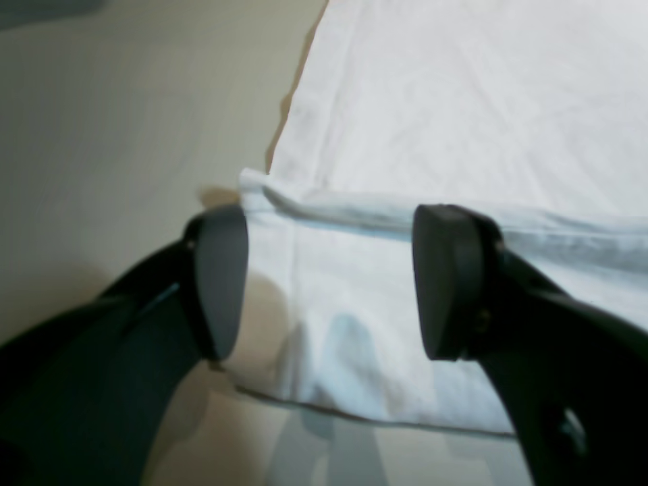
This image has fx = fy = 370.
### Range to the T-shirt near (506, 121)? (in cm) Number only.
22.4

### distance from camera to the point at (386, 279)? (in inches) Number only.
6.9

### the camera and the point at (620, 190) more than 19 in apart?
No.

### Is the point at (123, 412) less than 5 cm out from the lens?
No.

